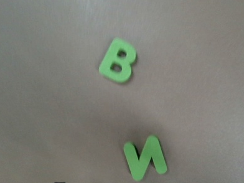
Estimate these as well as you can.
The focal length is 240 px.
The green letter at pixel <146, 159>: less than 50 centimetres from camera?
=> Yes.
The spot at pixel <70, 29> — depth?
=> 21 centimetres.
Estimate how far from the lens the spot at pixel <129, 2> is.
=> 20 centimetres.
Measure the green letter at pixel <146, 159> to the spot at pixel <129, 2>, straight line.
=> 13 centimetres.
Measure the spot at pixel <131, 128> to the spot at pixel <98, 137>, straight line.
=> 3 centimetres.
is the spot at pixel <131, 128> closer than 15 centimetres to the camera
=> No.
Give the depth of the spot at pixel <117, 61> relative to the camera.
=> 20 centimetres.
